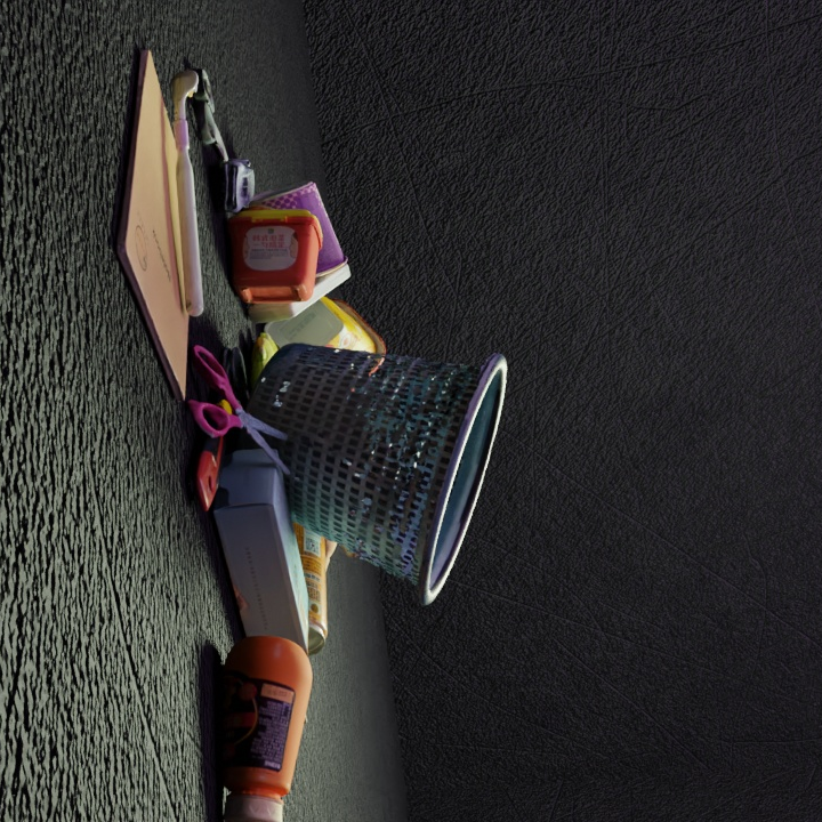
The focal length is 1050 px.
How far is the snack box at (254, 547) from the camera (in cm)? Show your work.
Edge pixels: (239, 449), (281, 637)
Physical size parallel to the image plane: about 16.1 cm
Size in the image = sqrt((281 - 239)^2 + (637 - 449)^2) = 193 px
Depth = focal length * physical size / size in the image = 1050 * 16.1 / 193 = 87.6 cm
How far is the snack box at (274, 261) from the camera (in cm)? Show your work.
Edge pixels: (270, 208), (270, 304)
Physical size parallel to the image plane: about 9.5 cm
Size in the image = 304 - 208 = 96 px
Depth = focal length * physical size / size in the image = 1050 * 9.5 / 96 = 103.9 cm
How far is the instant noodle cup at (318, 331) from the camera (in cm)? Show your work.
Edge pixels: (250, 370), (382, 337)
Physical size parallel to the image plane: about 16.4 cm
Size in the image = sqrt((382 - 250)^2 + (370 - 337)^2) = 136 px
Depth = focal length * physical size / size in the image = 1050 * 16.4 / 136 = 126.6 cm
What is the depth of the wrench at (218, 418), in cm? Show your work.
Edge pixels: (196, 345), (209, 509)
Physical size parallel to the image plane: about 13.4 cm
Size in the image = sqrt((209 - 196)^2 + (509 - 345)^2) = 165 px
Depth = focal length * physical size / size in the image = 1050 * 13.4 / 165 = 85.3 cm
